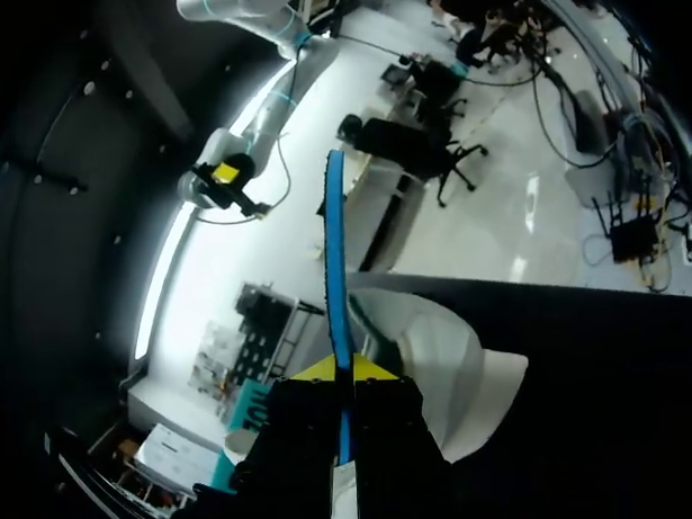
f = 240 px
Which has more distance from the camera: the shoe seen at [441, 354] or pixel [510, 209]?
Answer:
Pixel [510, 209]
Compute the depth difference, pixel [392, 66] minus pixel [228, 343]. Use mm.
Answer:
712 mm
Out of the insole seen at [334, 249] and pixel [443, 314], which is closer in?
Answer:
The insole seen at [334, 249]
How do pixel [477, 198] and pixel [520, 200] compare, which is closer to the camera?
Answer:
Pixel [520, 200]
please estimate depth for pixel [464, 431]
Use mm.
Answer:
104 mm
